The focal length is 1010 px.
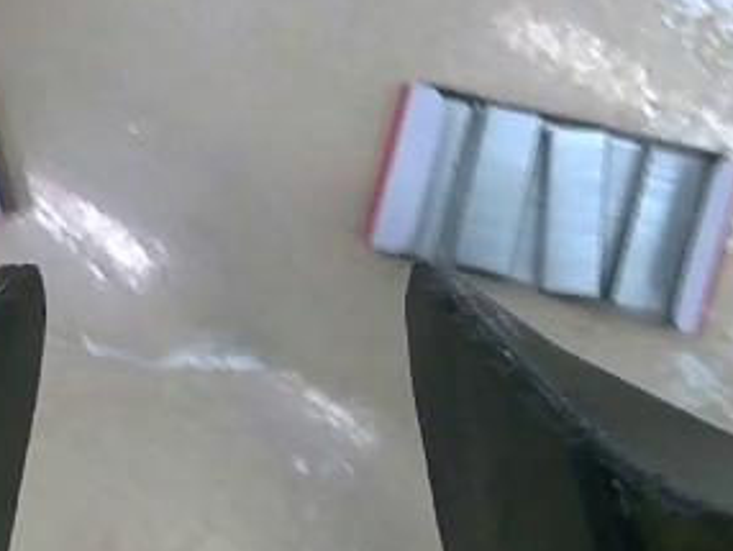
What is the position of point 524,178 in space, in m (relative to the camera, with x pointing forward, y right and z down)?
(0.225, 0.034, -0.022)

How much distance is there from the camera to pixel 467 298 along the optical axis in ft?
0.423

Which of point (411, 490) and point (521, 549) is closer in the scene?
point (521, 549)

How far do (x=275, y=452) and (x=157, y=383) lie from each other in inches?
1.30

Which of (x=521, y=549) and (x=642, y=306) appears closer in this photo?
(x=521, y=549)

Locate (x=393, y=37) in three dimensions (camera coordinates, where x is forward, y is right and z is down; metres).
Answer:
(0.233, 0.006, -0.055)

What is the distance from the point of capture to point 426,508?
24.5 centimetres

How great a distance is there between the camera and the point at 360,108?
23.5 centimetres

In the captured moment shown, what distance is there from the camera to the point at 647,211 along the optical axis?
233 mm

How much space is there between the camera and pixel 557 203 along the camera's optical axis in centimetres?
22.5

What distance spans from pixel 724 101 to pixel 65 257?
157 millimetres

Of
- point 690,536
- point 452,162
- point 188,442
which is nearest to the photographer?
point 690,536

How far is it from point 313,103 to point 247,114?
1.6 cm

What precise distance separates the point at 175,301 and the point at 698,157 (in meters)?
0.124

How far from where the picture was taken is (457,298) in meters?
0.129

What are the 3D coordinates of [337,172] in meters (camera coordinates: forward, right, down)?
(0.237, -0.007, -0.024)

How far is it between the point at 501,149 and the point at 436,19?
3.4 centimetres

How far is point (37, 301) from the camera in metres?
0.145

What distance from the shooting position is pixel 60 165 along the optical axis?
0.242m

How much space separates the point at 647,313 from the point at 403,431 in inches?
2.40

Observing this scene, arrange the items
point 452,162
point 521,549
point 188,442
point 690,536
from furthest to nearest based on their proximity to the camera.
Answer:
point 188,442 > point 452,162 > point 521,549 > point 690,536

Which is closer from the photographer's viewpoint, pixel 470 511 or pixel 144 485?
pixel 470 511

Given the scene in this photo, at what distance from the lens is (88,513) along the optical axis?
25.2cm
